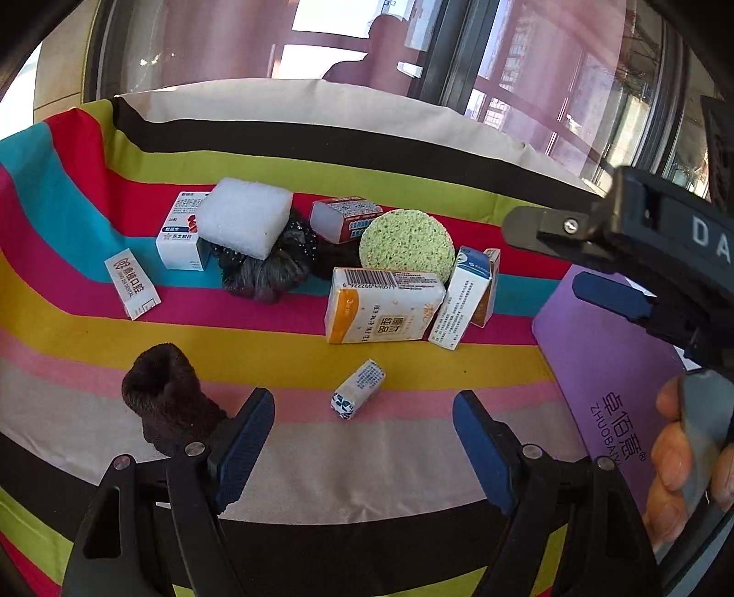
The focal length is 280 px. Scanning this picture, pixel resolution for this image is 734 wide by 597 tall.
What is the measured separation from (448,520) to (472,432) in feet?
0.251

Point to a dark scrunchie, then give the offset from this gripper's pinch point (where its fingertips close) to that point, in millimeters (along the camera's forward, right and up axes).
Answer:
(266,271), offset (55, -66, 66)

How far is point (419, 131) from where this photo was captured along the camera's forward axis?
252mm

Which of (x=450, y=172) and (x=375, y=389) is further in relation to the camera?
(x=450, y=172)

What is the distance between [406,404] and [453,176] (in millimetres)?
247

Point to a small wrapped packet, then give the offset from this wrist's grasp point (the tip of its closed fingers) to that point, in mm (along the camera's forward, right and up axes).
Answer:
(358, 389), offset (18, -2, -4)

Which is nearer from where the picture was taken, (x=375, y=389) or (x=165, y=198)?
(x=375, y=389)

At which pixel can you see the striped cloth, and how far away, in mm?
(285, 349), 181 mm

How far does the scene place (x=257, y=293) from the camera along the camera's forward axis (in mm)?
190

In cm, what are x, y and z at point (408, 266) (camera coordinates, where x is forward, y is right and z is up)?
(21.3, 3.5, 3.9)

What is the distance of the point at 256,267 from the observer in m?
0.184

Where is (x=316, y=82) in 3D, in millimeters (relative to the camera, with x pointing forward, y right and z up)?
(219, -48, 245)

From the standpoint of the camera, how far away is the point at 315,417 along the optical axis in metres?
0.153

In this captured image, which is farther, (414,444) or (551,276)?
(551,276)

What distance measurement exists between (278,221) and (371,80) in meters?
0.251

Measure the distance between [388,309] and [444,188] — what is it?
0.633ft

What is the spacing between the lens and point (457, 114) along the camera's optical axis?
0.796 feet

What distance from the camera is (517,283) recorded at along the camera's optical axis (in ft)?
0.999

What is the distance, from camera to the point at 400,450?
148 millimetres

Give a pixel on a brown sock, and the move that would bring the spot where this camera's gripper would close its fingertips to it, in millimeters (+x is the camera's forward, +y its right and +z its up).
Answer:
(170, 404), offset (-38, -78, -1)

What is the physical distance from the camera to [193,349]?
0.163 metres
